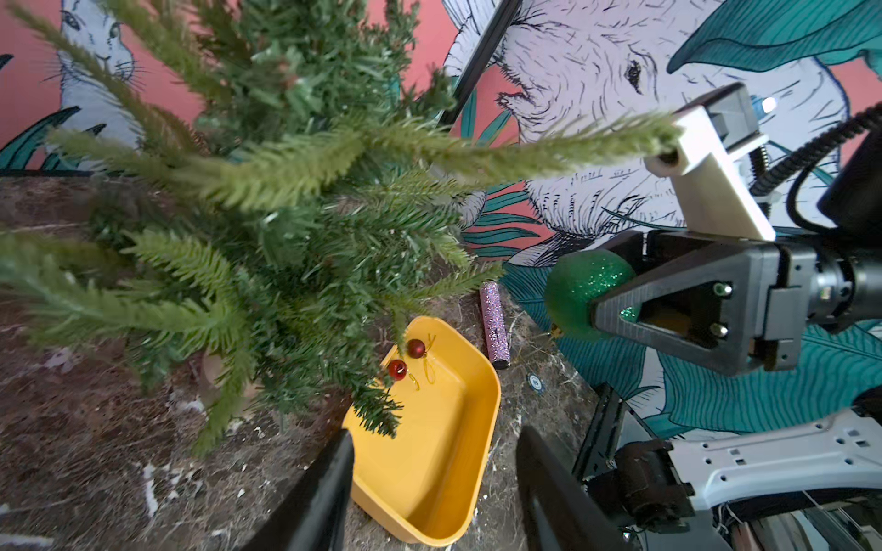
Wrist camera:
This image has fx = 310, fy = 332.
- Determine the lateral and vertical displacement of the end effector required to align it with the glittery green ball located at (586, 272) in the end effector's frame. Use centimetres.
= right 8.7, then up 0.6
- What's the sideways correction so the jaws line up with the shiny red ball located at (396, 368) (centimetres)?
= left 5.1
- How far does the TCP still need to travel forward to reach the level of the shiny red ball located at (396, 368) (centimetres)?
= 26.4
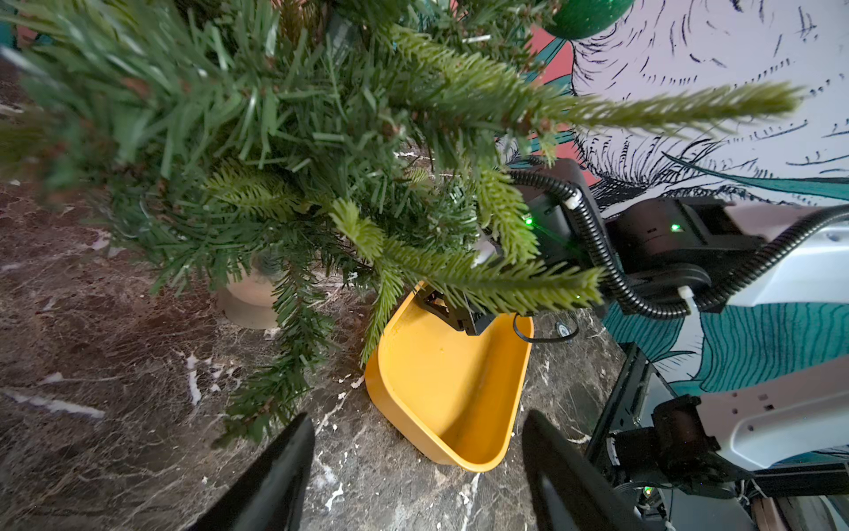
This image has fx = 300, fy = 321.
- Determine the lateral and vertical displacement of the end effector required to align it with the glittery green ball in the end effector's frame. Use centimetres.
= right 8.6, then up 12.2
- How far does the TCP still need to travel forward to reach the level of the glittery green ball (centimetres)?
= 12.5
